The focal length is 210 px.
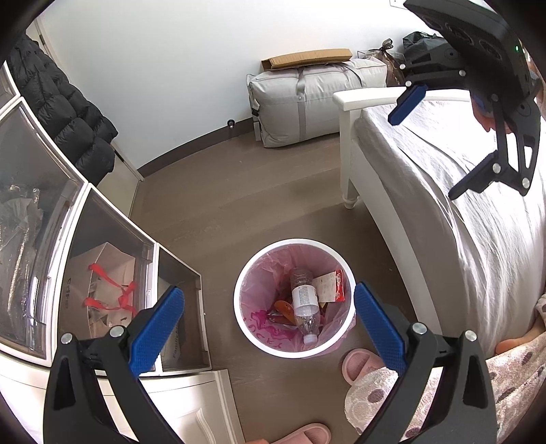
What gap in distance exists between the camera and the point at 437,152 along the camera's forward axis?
309 millimetres

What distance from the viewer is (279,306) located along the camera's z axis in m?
0.552

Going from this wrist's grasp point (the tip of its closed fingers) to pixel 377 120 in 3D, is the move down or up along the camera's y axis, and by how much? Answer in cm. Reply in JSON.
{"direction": "up", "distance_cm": 27.6}

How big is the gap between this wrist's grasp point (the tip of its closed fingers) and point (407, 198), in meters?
0.322

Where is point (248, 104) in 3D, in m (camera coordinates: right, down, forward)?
(-0.126, -0.729, 1.076)

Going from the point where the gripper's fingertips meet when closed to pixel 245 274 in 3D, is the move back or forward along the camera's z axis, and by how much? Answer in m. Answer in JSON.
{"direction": "forward", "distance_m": 0.332}

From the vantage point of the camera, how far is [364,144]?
431 mm

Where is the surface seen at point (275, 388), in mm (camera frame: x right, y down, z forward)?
(19, 518, 537)

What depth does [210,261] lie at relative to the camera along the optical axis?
833 mm

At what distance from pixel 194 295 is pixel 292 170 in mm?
707

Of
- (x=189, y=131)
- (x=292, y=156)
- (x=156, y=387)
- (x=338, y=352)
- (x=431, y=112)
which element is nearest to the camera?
(x=156, y=387)

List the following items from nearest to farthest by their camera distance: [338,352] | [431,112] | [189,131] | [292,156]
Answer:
[431,112] → [338,352] → [292,156] → [189,131]

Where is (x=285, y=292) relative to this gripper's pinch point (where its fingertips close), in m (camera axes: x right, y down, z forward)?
(0.047, 0.154, 0.471)

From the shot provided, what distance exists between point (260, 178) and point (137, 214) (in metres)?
0.795

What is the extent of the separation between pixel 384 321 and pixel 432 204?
0.300 metres

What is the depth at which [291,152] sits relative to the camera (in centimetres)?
104.1

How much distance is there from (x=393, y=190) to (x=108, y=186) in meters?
1.318

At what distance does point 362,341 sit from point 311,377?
0.658ft

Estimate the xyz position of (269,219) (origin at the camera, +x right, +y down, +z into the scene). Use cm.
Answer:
(0.0, -4.0, 86.9)

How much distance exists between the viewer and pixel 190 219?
97.6cm

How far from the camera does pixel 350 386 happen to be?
1.586ft

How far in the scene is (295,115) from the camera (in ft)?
2.771

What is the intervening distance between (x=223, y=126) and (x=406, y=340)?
1.340m

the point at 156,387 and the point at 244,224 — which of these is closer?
the point at 156,387

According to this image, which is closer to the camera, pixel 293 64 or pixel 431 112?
pixel 431 112

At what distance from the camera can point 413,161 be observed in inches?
12.27
